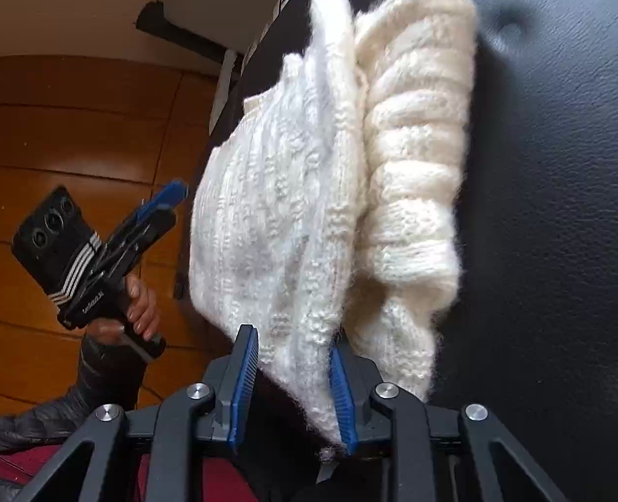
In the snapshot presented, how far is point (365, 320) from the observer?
122 mm

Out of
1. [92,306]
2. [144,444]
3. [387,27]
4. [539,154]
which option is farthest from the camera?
[92,306]

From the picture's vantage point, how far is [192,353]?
4.183ft

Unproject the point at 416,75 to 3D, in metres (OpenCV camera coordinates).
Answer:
(0.043, -0.067, 0.098)

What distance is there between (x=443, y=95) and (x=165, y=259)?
1389mm

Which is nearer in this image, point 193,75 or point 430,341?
point 430,341

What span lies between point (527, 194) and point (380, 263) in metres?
0.062

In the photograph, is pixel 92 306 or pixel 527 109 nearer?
pixel 527 109

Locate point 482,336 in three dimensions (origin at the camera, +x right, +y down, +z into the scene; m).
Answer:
(0.066, 0.032, 0.097)

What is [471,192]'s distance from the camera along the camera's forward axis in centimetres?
11.0

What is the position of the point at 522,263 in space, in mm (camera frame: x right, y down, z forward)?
(75, 4, 88)

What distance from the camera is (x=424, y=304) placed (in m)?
0.103

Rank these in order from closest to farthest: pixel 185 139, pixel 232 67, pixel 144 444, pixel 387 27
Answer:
1. pixel 144 444
2. pixel 387 27
3. pixel 232 67
4. pixel 185 139

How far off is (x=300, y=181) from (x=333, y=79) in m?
0.051

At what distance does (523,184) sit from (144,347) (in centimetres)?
33.8

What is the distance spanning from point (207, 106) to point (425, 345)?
1.789 m

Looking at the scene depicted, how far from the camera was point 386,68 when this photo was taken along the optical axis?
0.355ft

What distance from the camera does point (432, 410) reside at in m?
0.073

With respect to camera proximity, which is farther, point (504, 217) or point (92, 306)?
point (92, 306)

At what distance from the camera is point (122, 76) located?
4.174 feet

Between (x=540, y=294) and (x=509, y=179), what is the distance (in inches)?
1.72

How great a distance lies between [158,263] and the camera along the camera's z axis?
4.160 ft

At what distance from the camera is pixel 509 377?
8.3cm
